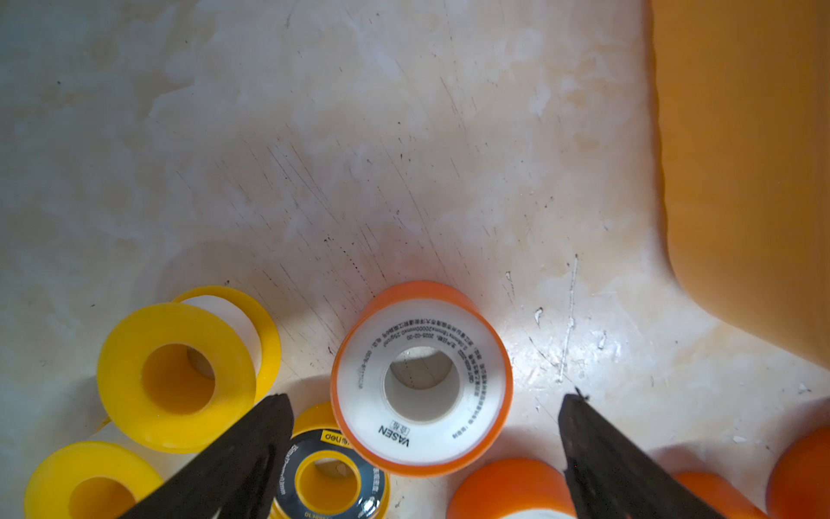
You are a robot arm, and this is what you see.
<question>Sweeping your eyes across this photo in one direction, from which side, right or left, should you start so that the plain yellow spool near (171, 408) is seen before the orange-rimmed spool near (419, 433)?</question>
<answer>left</answer>
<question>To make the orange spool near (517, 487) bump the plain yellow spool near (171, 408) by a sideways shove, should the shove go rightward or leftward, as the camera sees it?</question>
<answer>leftward</answer>
